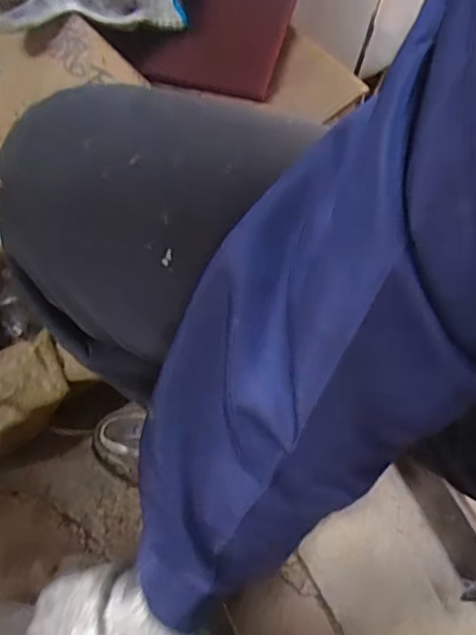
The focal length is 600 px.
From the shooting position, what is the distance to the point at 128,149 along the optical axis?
27.0 centimetres

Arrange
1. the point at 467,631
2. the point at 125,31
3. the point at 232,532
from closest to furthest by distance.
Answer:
the point at 232,532 < the point at 125,31 < the point at 467,631

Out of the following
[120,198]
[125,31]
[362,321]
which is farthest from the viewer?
[125,31]

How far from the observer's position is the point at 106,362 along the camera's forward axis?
0.336m

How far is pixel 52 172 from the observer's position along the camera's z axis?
27.3 centimetres

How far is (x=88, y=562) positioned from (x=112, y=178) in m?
0.517

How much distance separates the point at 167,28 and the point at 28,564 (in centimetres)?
56.1

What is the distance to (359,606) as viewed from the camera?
0.633m

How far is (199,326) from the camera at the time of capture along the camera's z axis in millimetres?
285

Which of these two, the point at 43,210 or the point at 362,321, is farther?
the point at 43,210

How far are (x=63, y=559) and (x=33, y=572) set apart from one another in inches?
1.32

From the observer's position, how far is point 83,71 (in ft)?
1.547

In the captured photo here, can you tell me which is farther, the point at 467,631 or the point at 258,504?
the point at 467,631

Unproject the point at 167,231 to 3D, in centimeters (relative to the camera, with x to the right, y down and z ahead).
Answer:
(-3.2, -4.0, 27.8)

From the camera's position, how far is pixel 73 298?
1.012 ft

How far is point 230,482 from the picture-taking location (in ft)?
0.995

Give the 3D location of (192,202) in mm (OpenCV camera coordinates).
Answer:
(-21, -53, 274)

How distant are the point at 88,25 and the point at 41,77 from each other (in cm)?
5.5

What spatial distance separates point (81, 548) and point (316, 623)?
0.266 m

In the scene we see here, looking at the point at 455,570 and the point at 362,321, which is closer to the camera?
the point at 362,321

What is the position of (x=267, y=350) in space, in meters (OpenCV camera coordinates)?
(0.013, 0.015, 0.273)

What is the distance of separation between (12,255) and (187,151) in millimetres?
108

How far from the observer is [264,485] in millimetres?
290
